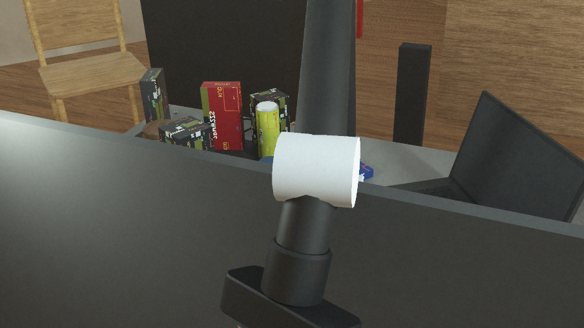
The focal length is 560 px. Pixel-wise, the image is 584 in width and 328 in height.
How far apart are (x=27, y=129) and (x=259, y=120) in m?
0.62

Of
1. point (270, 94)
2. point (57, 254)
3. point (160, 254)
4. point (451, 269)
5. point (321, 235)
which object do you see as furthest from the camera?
point (270, 94)

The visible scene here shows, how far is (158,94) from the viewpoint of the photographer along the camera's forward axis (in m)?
1.32

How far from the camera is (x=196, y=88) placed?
2848 millimetres

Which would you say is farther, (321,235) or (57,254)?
(57,254)

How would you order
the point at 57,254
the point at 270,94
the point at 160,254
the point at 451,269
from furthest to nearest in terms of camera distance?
the point at 270,94 > the point at 57,254 > the point at 160,254 > the point at 451,269

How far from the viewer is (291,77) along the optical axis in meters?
2.67

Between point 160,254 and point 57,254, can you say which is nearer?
point 160,254

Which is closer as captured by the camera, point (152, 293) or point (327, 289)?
point (327, 289)

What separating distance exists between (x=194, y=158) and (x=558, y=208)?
2.041 feet

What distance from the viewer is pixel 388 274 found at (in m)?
0.59

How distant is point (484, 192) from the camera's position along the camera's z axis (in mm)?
1103

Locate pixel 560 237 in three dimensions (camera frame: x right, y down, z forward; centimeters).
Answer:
(23.3, 6.4, 48.8)

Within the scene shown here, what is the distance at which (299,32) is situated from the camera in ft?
8.75

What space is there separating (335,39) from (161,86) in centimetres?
88.5

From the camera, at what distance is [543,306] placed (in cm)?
52.9

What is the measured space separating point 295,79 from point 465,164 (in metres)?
1.64

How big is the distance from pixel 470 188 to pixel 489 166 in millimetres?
71

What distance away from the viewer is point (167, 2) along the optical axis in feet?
8.78

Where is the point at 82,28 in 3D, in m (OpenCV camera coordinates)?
(-0.995, -0.645, 2.671)

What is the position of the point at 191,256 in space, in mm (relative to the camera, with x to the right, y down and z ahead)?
(-126, 116, 705)

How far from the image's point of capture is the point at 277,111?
1.28 m

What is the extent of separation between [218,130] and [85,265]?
605mm
